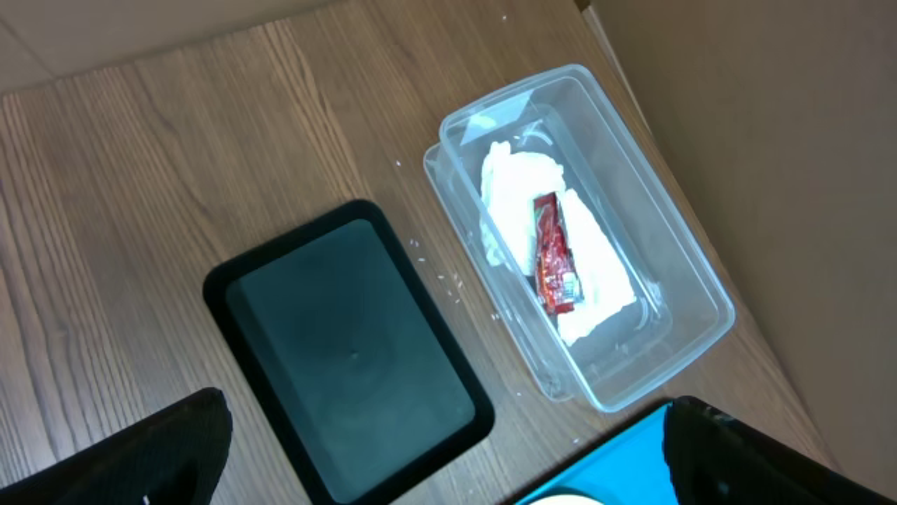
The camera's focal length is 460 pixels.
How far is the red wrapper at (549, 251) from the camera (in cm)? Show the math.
Physical size ≈ 12.8 cm
Edge pixels: (535, 200), (565, 311)
Apparent size = √((565 − 535)² + (311 − 200)²) = 115 px
Depth = focal length × physical size ÷ apparent size = 460 × 12.8 ÷ 115 = 51.2 cm
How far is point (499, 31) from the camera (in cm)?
58.9
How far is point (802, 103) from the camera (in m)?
0.425
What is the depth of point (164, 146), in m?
0.470
